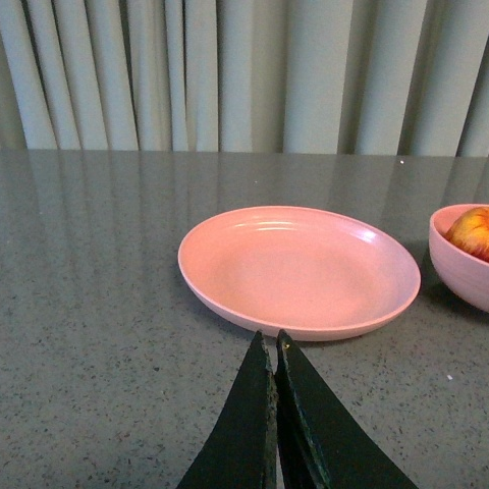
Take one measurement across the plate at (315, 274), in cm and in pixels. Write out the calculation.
Actual span: about 18.2 cm
Edges: (179, 254), (416, 291)
Span in the image = sqrt((416 - 179)^2 + (291 - 254)^2) = 240 px
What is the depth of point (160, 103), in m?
0.676
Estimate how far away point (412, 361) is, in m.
0.271
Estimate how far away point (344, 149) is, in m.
0.748
